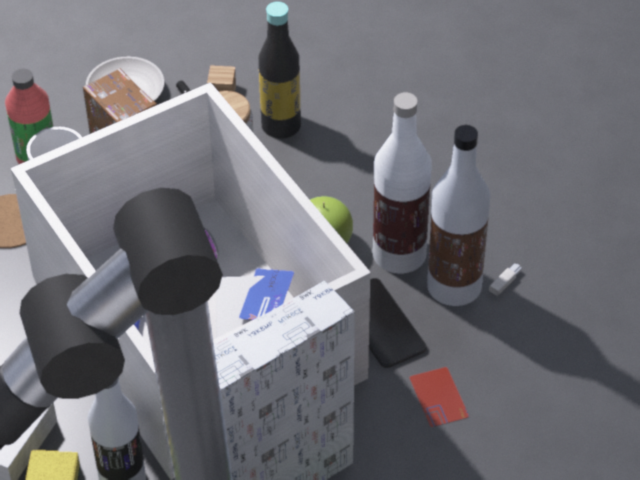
(1) Of the two, the bottle at pixel (26, 112) and the box at pixel (290, 390), which is closest to the camera? Reply in plain English.
Solution: The bottle at pixel (26, 112) and the box at pixel (290, 390) differ in depth, and the closer of them is the box.
(2) How far away from the viewer does the spot at (375, 238) sit? Reply in plain English.
Solution: In camera coordinates, the spot at (375, 238) has a depth of 2.47 metres.
(3) the depth at the card at pixel (266, 293)? Reply in plain English.
Solution: Measured from the camera, the card at pixel (266, 293) is 2.35 metres away.
(4) How do the spot at (271, 456) and the spot at (448, 138) compare, which is closer to the camera? Reply in plain English.
Solution: Between the spot at (271, 456) and the spot at (448, 138), the one closer to the camera is the spot at (271, 456).
(5) Is the spot at (177, 354) less than 0.9 metres out from the lens? Write 1 for yes and 0 for no.
Solution: 0
(6) How much is the distance from the box at pixel (290, 390) to the bottle at pixel (26, 112)? Reply in plain English.
Solution: The direct distance between the box at pixel (290, 390) and the bottle at pixel (26, 112) works out to 0.70 metres.
(7) camera to the spot at (336, 330) longer than camera to the spot at (386, 194)? Write 1 for yes and 0 for no.
Solution: 0
